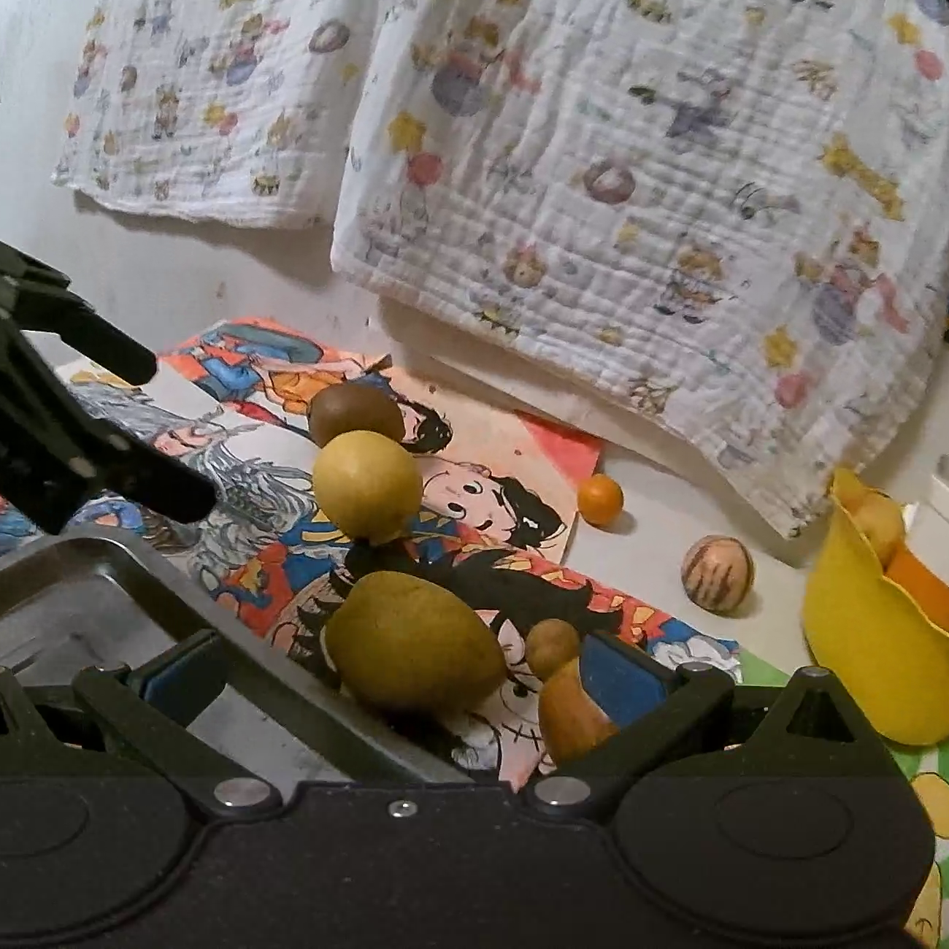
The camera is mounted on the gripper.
**Question:** To pick up the yellow fruit at pixel (406, 647), how wide is it across? In inches, please.
**Answer:** About 2.6 in.

**Question:** Quick one: depth of the metal tray? In inches, please.
**Answer:** About 8.5 in.

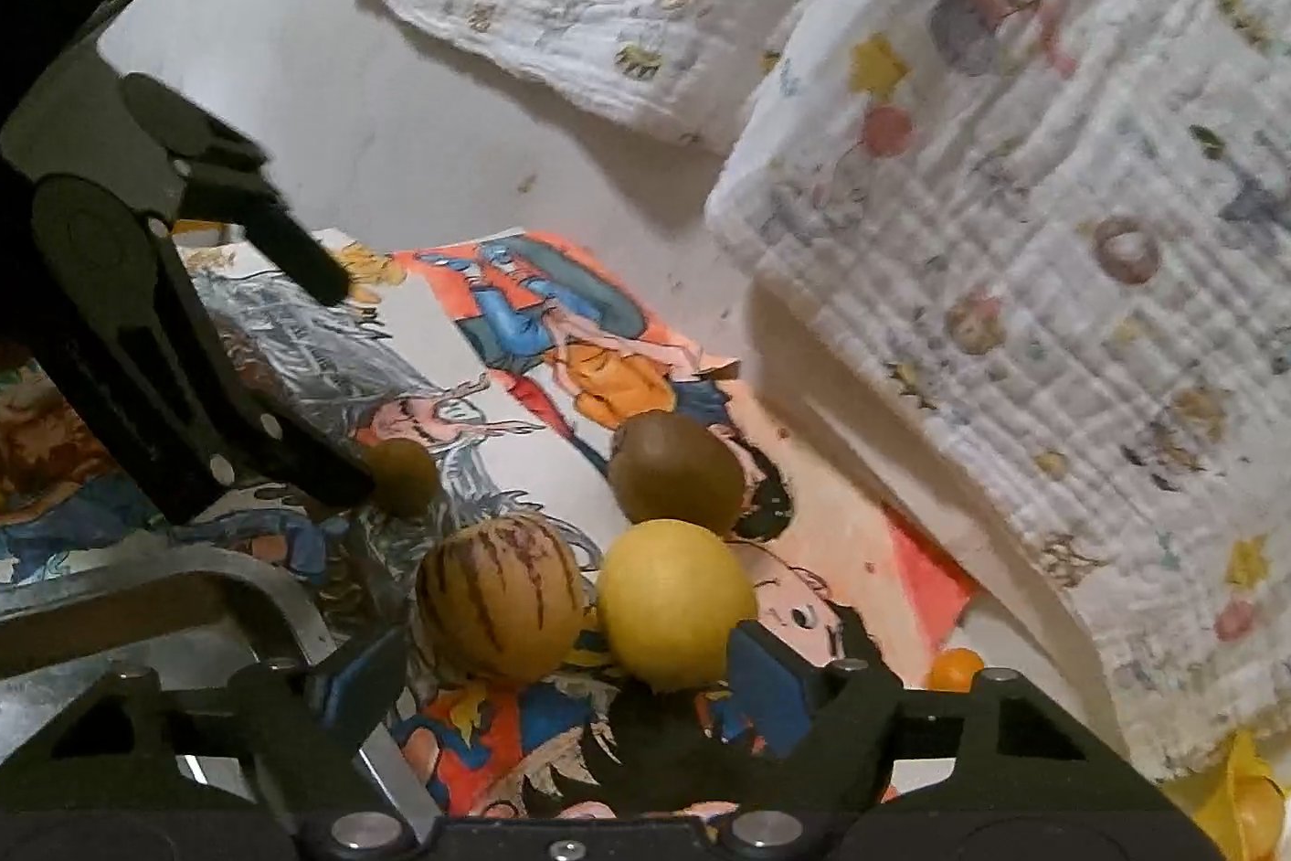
**Question:** To pick up the striped melon-like fruit at pixel (502, 595), how wide is it across? In inches, please.
**Answer:** About 1.9 in.

**Question:** Quick one: depth of the printed cloth at pixel (1009, 165)? In inches, please.
**Answer:** About 9.8 in.

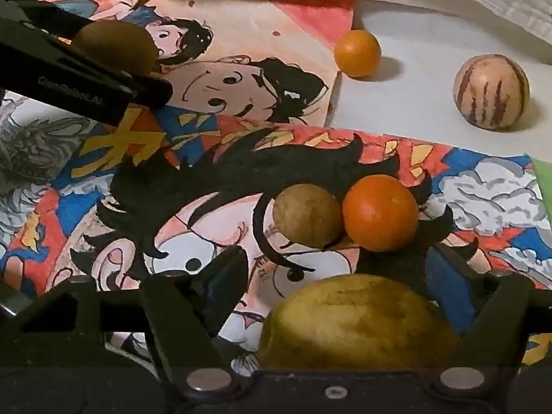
**Question:** To pick up the small tan fruit at pixel (307, 212), how wide is it across? In inches, please.
**Answer:** About 1.2 in.

**Question:** Quick one: depth of the striped round fruit at pixel (490, 85)? In inches, please.
**Answer:** About 9.9 in.

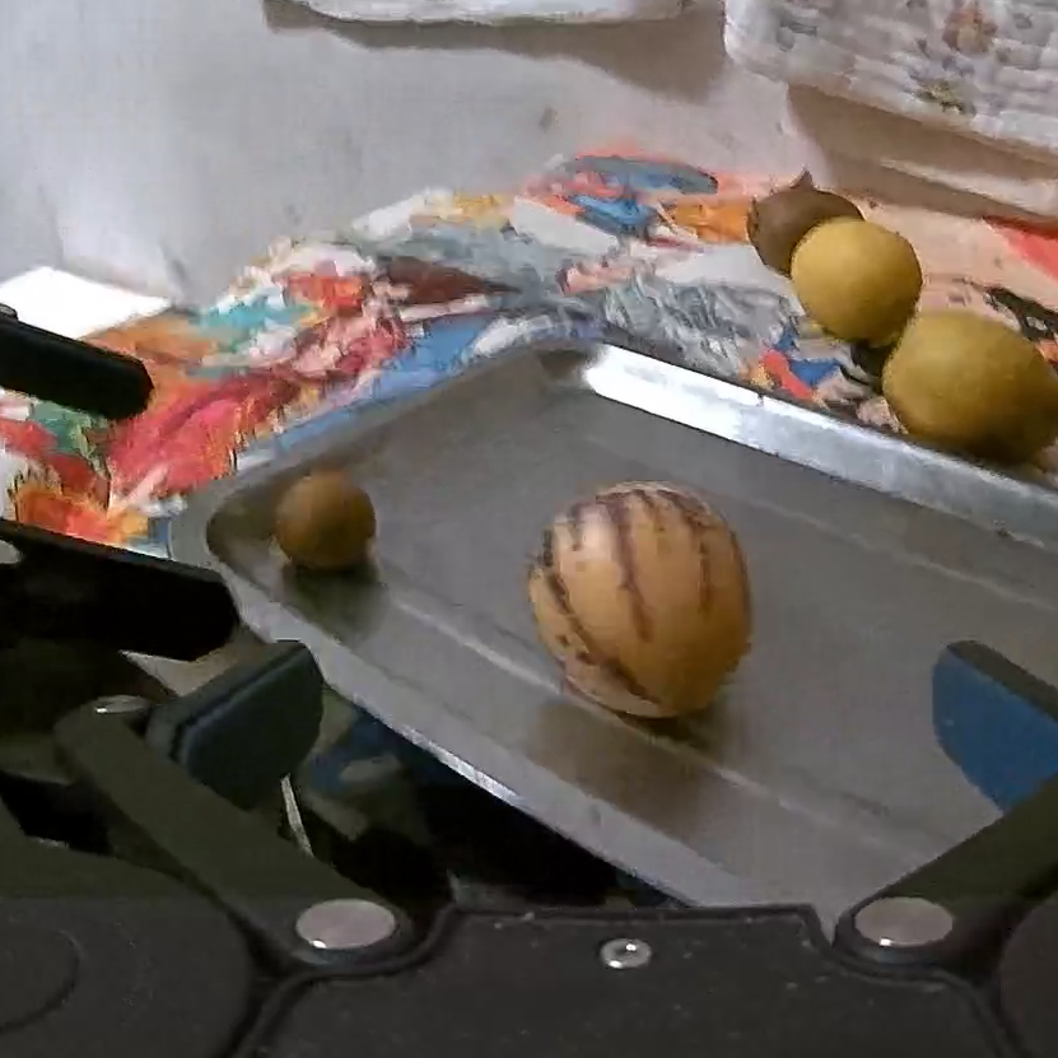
**Question:** Quick one: depth of the yellow fruit at pixel (853, 270)? In inches, please.
**Answer:** About 16.4 in.

